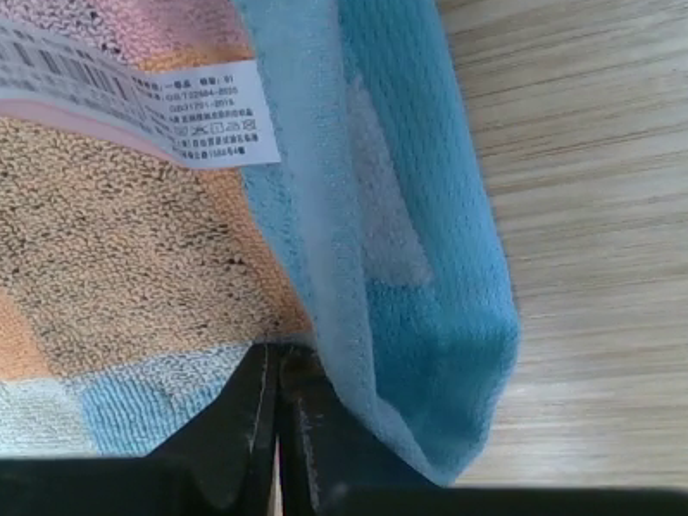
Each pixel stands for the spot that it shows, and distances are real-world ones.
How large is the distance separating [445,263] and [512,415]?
4.5cm

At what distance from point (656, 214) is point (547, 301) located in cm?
2.5

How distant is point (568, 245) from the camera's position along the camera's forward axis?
123mm

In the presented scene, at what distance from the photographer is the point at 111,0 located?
0.355ft

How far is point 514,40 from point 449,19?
0.010 meters

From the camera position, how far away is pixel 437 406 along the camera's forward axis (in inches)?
5.40

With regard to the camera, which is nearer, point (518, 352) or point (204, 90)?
point (204, 90)

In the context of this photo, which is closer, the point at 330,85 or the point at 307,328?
the point at 330,85

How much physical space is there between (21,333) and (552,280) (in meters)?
0.119

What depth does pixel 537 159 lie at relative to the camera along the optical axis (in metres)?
0.115

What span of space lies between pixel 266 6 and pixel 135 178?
0.138ft

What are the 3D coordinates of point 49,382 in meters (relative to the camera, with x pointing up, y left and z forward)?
(-0.031, 0.074, 0.163)

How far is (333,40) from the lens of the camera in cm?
10.5

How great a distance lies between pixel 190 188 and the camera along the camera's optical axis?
0.125 m

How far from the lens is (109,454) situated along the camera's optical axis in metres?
0.174

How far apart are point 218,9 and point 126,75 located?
0.81 inches

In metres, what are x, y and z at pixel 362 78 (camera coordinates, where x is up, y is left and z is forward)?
(0.028, -0.003, 0.108)

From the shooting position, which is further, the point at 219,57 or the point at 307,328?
the point at 307,328

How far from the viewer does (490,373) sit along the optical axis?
134mm

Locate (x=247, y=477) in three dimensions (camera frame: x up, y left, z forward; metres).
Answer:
(-0.024, 0.011, 0.074)

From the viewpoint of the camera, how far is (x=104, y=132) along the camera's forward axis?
0.120 m
